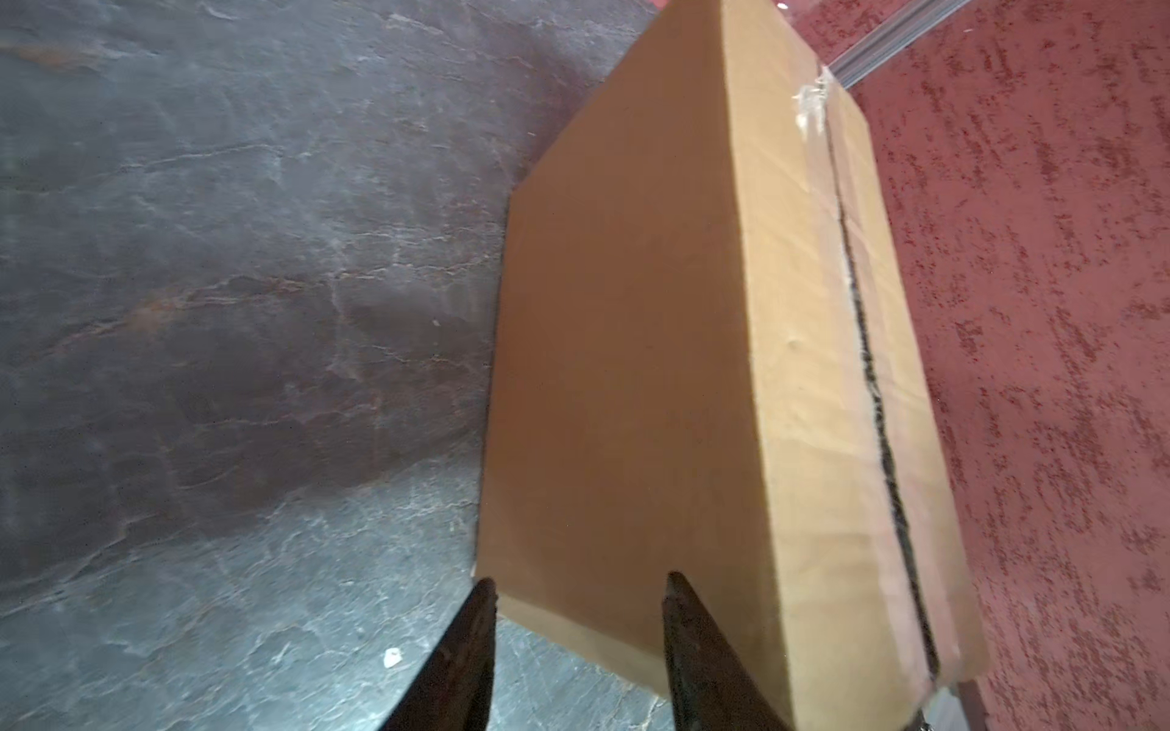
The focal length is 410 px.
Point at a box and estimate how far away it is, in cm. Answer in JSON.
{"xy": [692, 437], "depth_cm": 11.2}
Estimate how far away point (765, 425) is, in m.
0.097
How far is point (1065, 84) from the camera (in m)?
0.474
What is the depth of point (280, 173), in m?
0.196
